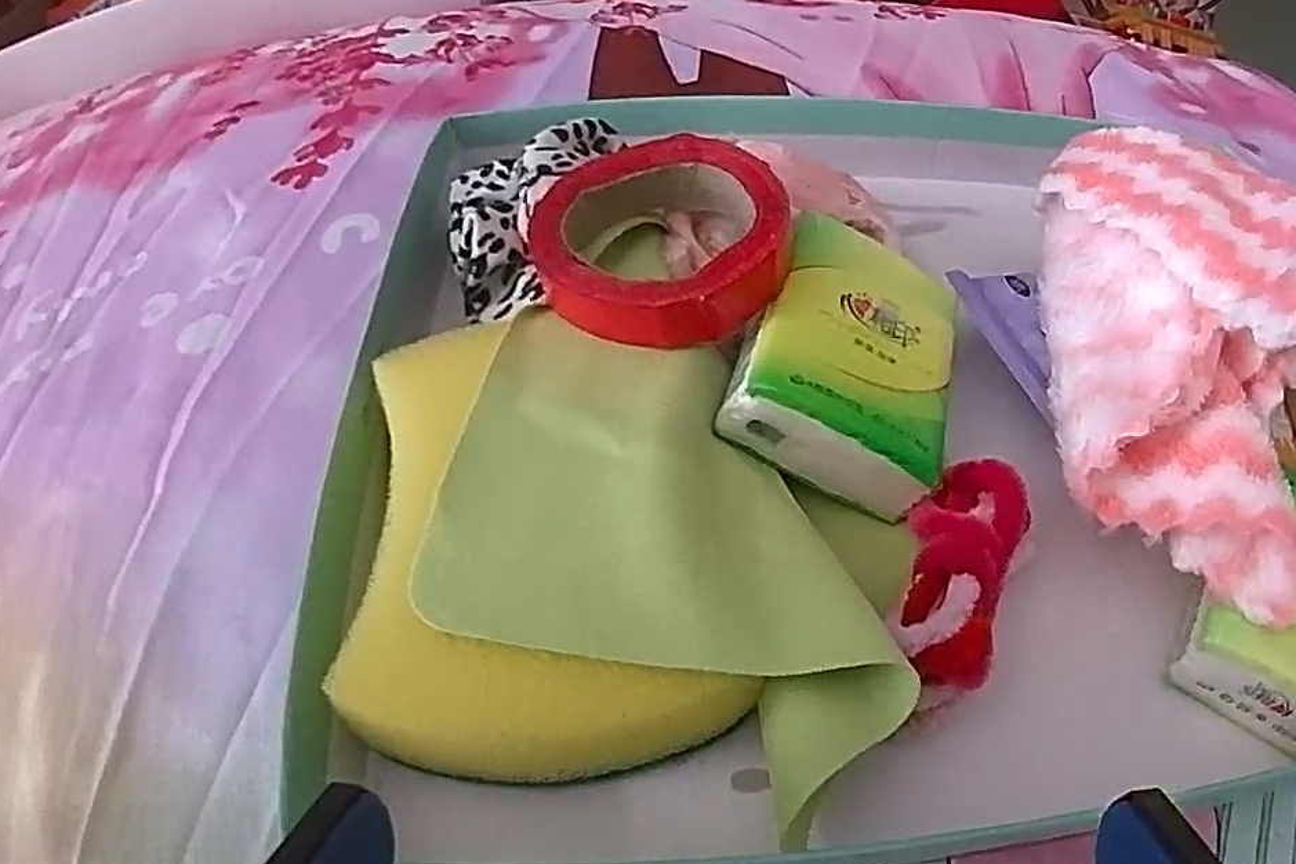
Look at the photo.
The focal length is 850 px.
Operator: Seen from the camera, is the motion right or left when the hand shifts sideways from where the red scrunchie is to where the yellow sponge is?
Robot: Left
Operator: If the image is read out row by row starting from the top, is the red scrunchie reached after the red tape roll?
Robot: Yes
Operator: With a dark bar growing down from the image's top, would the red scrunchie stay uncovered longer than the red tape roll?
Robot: Yes
